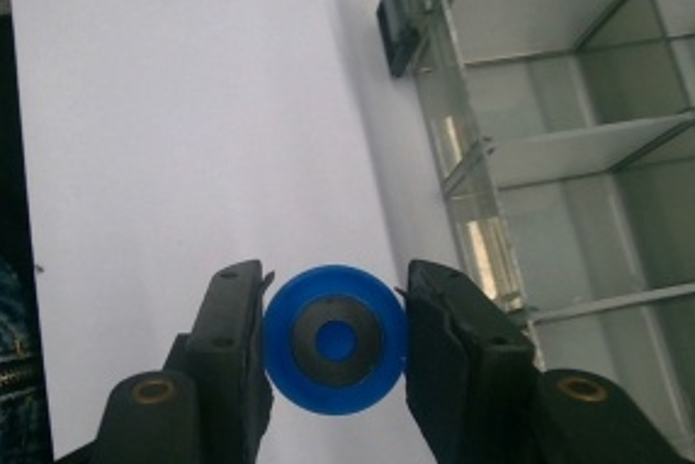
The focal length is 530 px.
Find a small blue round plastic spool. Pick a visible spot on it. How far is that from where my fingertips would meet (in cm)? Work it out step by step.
Where the fingertips would meet: at (329, 310), depth ≈ 11.2 cm
Small blue round plastic spool: at (321, 283), depth ≈ 8.9 cm
Ahead = object depth - fingertip depth = 8.9 - 11.2 = -2.3 cm
Right of the fingertips ≈ -0.3 cm
Down from the fingertips ≈ -0.6 cm
Total distance = sqrt(ahead^2 + right^2 + down^2) = sqrt((-2.3)^2 + (-0.3)^2 + (-0.6)^2) = 2.4 cm
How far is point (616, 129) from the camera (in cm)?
14.8
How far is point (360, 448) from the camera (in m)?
0.167
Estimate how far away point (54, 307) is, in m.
0.173
